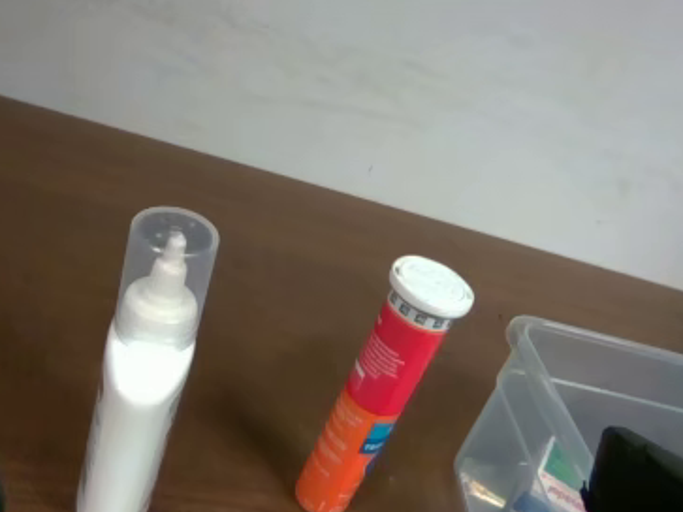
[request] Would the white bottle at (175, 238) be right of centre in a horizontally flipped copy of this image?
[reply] Yes.
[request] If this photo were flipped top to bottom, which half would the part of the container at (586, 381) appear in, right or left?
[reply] Right.
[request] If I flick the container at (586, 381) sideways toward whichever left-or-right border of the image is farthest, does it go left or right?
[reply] Left.
